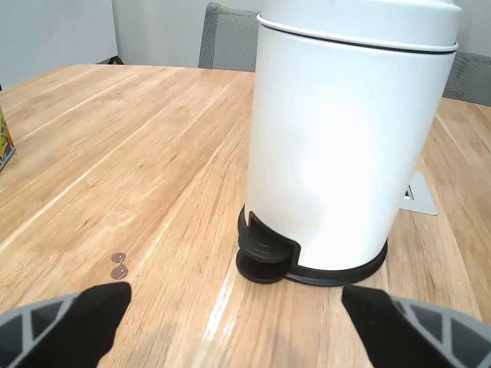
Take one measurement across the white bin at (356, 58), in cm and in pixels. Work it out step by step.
Real size ≈ 14.8 cm
Edges: (251, 126), (423, 143)
Apparent size = √((423 - 251)² + (143 - 126)²) = 173 px
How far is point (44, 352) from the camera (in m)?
0.07
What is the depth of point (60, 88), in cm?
83.2
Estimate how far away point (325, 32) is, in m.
0.21
